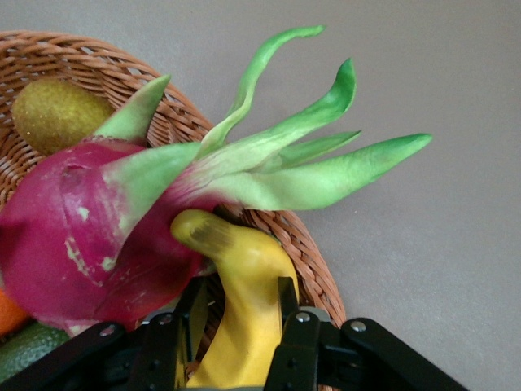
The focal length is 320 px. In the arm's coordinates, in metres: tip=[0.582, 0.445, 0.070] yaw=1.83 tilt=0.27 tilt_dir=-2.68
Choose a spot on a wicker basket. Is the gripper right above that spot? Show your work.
Wicker basket: pixel (320, 282)
Going straight down, the gripper lands at: (241, 311)
Error right in the image ≈ 0.043 m
Error up in the image ≈ 0.012 m
Image right, in the arm's axes = (cos(yaw), sin(yaw)) = (cos(1.83), sin(1.83)) = (-0.256, 0.967)
Image up, in the arm's axes = (-sin(yaw), cos(yaw)) = (-0.967, -0.256)
Move = error right × image right + error up × image up = 0.043 × (-0.256, 0.967) + 0.012 × (-0.967, -0.256) = (-0.023, 0.039) m
New position = tip + move = (0.582, 0.445) + (-0.023, 0.039) = (0.559, 0.484) m
Distance to move = √((-0.023)² + 0.039²) = 0.045 m
Lined up (within 0.02 m)? 0.045 ≥ 0.02, so no
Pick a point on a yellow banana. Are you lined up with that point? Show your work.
Yellow banana: pixel (244, 285)
Going straight down, the gripper lands at: (241, 311)
Error right in the image ≈ 0.004 m
Error up in the image ≈ 0.015 m
Image right, in the arm's axes = (cos(yaw), sin(yaw)) = (cos(1.83), sin(1.83)) = (-0.256, 0.967)
Image up, in the arm's axes = (-sin(yaw), cos(yaw)) = (-0.967, -0.256)
Move = error right × image right + error up × image up = 0.004 × (-0.256, 0.967) + 0.015 × (-0.967, -0.256) = (-0.016, 0.000) m
New position = tip + move = (0.582, 0.445) + (-0.016, 0.000) = (0.566, 0.445) m
Distance to move = √((-0.016)² + 0.000²) = 0.016 m
Lined up (within 0.02 m)? 0.016 < 0.02, so yes
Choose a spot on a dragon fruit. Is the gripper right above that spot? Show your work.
Dragon fruit: pixel (72, 235)
Going straight down, the gripper lands at: (241, 311)
Error right in the image ≈ -0.068 m
Error up in the image ≈ 0.039 m
Image right, in the arm's axes = (cos(yaw), sin(yaw)) = (cos(1.83), sin(1.83)) = (-0.256, 0.967)
Image up, in the arm's axes = (-sin(yaw), cos(yaw)) = (-0.967, -0.256)
Move = error right × image right + error up × image up = -0.068 × (-0.256, 0.967) + 0.039 × (-0.967, -0.256) = (-0.020, -0.076) m
New position = tip + move = (0.582, 0.445) + (-0.020, -0.076) = (0.562, 0.369) m
Distance to move = √((-0.020)² + (-0.076)²) = 0.079 m
Lined up (within 0.02 m)? 0.079 ≥ 0.02, so no
